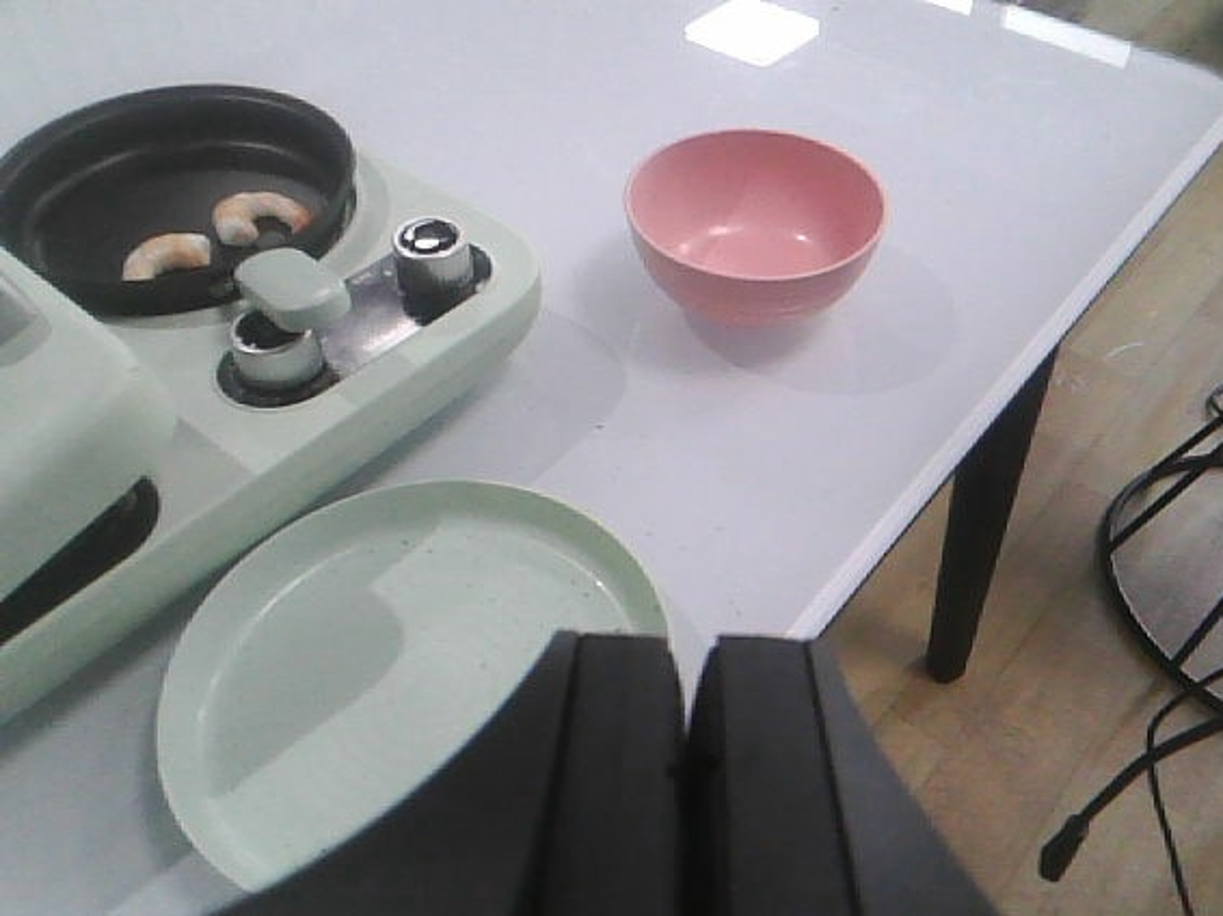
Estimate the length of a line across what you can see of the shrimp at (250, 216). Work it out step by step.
Real size: about 4.2 cm
Edges: (214, 226), (298, 204)
Size in the image = sqrt((298 - 214)^2 + (226 - 204)^2) = 87 px
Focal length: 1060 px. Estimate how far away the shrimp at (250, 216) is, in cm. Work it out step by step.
Depth = focal length * real size / size in the image = 1060 * 4.2 / 87 = 51.2 cm
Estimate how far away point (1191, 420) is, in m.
1.652
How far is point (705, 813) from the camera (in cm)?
8.8
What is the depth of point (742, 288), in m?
0.504
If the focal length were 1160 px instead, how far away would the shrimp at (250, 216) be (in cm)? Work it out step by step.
Depth = focal length * real size / size in the image = 1160 * 4.2 / 87 = 56.0 cm
